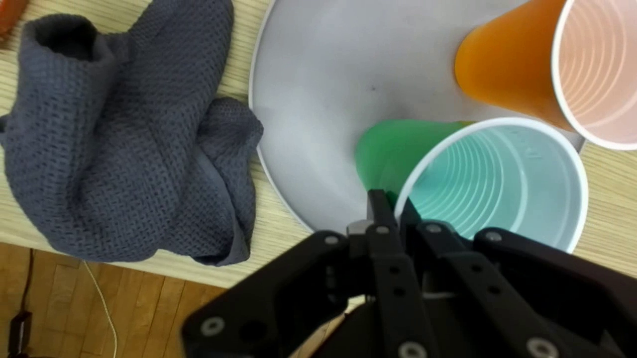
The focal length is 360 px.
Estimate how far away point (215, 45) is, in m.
0.23
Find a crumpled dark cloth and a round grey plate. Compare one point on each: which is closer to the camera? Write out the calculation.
Crumpled dark cloth: pixel (134, 159), depth: about 22.4 cm
Round grey plate: pixel (308, 100), depth: about 26.6 cm
Depths: 22.4 < 26.6
Closer to the camera: crumpled dark cloth
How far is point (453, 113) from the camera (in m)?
0.28
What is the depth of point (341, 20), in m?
0.25
